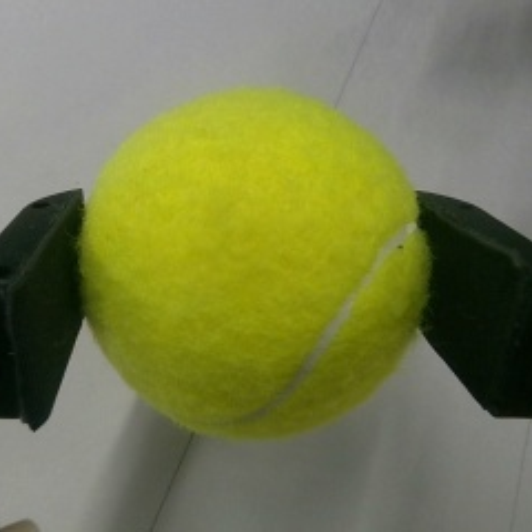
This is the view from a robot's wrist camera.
Camera-to-yellow-green tennis ball at (256, 262) range, in cm?
7.7
Not the length, the width: how wide is the yellow-green tennis ball at (256, 262), in cm?
6.6
